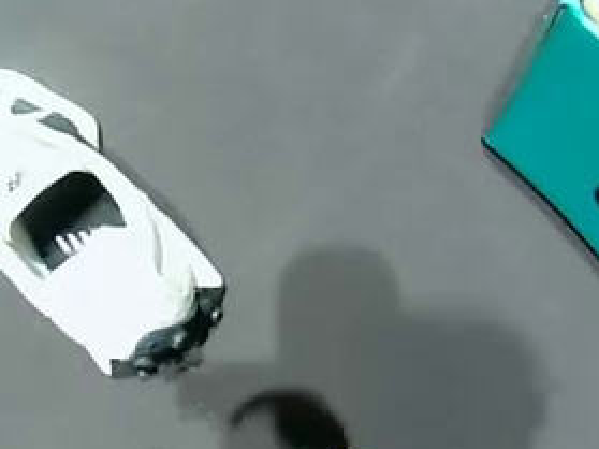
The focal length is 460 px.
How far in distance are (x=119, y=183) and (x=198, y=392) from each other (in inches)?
5.20

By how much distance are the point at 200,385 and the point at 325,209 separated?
5.29 inches

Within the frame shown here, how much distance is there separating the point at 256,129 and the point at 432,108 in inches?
5.19

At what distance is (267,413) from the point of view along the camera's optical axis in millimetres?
250

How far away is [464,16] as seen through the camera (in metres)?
0.361

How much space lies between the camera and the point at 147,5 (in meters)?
0.358

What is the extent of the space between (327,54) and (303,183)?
0.371ft

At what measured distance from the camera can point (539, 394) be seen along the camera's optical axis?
257mm

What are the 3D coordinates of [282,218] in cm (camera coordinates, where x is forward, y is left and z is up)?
(29.1, 1.1, 0.4)

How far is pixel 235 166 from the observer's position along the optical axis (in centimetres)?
30.3

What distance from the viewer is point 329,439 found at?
0.246m

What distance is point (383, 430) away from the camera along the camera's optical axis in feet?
0.814

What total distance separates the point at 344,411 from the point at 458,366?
0.253ft

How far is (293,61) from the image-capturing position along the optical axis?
0.334 m

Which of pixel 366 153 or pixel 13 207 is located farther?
pixel 366 153

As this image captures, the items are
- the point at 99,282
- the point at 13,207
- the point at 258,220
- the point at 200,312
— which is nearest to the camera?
the point at 99,282

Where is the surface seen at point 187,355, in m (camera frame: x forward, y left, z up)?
(0.257, 0.065, -0.078)

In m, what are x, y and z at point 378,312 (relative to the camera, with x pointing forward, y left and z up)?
(0.272, -0.050, -0.051)

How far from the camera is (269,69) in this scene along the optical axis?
33.1 cm

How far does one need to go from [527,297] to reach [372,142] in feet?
0.478

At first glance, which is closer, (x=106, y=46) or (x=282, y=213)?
(x=282, y=213)

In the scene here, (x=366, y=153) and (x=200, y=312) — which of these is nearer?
(x=200, y=312)

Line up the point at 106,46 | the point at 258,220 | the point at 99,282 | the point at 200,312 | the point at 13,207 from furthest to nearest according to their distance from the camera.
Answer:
the point at 106,46
the point at 258,220
the point at 200,312
the point at 13,207
the point at 99,282
